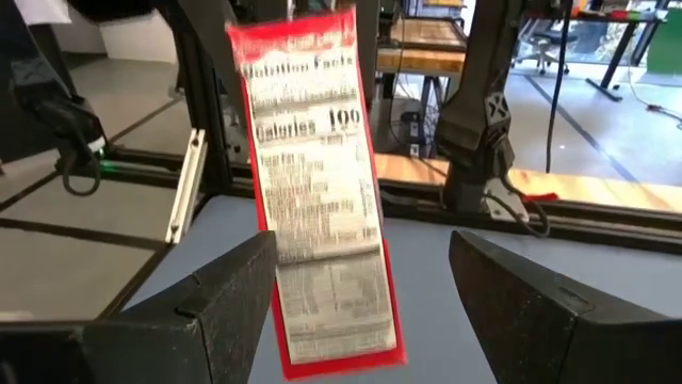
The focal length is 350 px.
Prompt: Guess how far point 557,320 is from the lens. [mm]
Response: 63 millimetres

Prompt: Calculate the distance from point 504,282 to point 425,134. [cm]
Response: 213.8 centimetres

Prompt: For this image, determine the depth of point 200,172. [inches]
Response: 18.5 inches

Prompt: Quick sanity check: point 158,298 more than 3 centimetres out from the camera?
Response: yes

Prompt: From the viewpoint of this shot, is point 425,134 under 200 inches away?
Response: yes

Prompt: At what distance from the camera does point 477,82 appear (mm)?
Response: 384 millimetres

